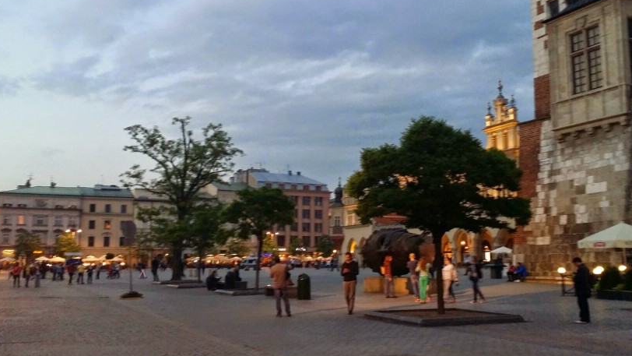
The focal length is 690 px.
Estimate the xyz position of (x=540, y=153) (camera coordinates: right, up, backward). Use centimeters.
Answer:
(1049, 113, -3255)

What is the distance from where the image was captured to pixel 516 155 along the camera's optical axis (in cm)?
6719

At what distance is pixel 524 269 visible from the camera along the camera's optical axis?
32.7 m

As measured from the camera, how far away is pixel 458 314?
1748 centimetres

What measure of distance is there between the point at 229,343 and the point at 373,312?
600 centimetres

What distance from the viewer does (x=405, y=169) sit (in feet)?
57.2

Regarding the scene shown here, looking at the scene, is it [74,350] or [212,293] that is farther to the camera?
[212,293]

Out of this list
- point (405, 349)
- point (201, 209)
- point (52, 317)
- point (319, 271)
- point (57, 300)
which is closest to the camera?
point (405, 349)

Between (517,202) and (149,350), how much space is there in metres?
11.3

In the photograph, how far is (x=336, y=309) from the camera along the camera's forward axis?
21152 millimetres

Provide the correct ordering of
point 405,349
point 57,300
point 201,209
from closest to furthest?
point 405,349, point 57,300, point 201,209

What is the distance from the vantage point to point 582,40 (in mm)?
29732

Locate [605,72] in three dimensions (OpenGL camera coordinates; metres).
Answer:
(11.78, 4.28, -28.37)

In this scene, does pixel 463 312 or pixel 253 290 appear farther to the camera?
pixel 253 290

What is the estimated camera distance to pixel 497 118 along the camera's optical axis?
236ft

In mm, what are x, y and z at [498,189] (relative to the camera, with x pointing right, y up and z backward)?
(4999, -318, -19085)

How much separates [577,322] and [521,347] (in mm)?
4808

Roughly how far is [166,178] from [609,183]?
25.4m

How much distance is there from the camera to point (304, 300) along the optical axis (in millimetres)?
25188

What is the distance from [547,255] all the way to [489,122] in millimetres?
43002

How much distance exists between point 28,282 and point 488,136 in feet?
155

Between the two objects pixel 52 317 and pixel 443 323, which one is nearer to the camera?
pixel 443 323

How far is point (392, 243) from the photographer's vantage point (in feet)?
95.7
